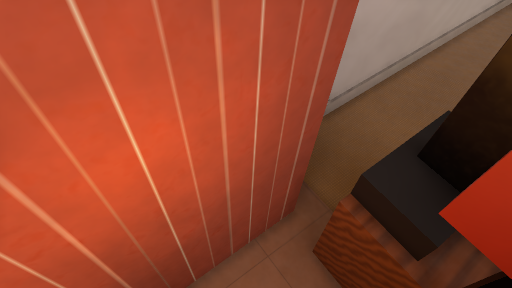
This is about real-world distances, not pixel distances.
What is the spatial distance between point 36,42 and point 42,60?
20 millimetres

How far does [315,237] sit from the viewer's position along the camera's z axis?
48.49 inches

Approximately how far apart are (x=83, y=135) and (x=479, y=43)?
2.33 metres

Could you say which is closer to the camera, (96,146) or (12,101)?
(12,101)

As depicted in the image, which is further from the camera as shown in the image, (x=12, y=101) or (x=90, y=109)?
(x=90, y=109)

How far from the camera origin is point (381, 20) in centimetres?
135.9

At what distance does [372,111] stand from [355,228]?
0.94m

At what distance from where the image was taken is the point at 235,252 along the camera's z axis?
1.19m

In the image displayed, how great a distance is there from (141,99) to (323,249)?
87.5cm

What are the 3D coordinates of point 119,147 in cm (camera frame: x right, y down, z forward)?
(-19.1, 0.5, 46.5)

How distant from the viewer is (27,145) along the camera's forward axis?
0.37 meters

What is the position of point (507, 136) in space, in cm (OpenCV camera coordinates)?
(47.6, -1.4, 63.0)

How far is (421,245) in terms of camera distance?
745mm

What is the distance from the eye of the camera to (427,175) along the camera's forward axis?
0.81 metres

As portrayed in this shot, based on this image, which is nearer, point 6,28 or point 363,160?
point 6,28

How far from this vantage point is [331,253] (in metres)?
1.07

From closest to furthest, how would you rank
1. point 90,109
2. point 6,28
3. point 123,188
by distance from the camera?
point 6,28 → point 90,109 → point 123,188

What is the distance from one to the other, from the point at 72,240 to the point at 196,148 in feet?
0.82

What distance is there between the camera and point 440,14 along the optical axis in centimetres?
169.9

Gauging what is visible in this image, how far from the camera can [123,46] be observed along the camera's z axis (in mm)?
362

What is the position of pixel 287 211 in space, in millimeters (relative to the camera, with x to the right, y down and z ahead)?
(118, 253, 1244)

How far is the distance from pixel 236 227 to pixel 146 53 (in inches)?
28.43

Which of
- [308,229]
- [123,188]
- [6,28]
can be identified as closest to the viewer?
[6,28]
